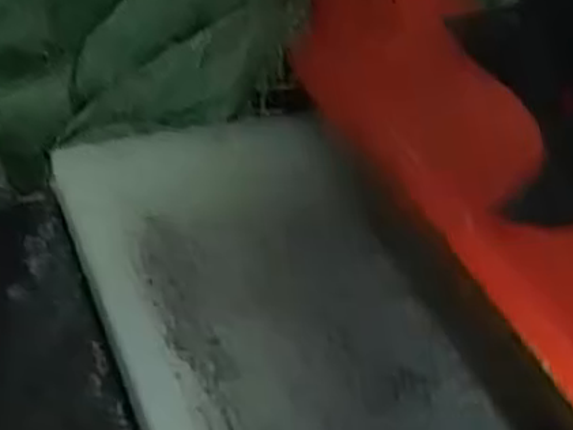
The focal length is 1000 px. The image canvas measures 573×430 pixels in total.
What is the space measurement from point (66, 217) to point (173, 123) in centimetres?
11.2

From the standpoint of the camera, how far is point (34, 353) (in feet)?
2.071

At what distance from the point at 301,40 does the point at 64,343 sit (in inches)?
10.69

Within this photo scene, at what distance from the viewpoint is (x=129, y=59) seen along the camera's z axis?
2.411 feet

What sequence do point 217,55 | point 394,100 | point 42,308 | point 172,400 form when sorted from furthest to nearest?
point 394,100 > point 217,55 > point 42,308 > point 172,400

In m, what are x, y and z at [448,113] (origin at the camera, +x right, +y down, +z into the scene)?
(0.125, -0.078, 0.768)

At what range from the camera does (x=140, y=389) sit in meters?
0.612

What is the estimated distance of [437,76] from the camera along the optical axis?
2.437ft

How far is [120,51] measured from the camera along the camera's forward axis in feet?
2.404

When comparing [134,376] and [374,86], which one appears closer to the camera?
[134,376]

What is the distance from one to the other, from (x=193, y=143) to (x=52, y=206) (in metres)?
0.111

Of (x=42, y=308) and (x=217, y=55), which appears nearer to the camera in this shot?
(x=42, y=308)

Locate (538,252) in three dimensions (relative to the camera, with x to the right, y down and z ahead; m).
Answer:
(0.147, 0.022, 0.581)

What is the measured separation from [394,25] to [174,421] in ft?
1.089

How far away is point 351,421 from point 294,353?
59 millimetres

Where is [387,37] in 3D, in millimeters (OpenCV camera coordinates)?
(76, -134, 751)

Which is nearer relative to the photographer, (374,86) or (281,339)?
(281,339)

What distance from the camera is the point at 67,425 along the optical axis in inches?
23.20

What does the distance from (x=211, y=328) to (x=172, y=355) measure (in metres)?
0.035

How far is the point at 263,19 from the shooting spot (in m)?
0.714

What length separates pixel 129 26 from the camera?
72.8 centimetres

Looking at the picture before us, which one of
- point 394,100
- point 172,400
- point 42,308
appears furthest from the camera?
point 394,100

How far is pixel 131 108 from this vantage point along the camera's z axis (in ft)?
2.453
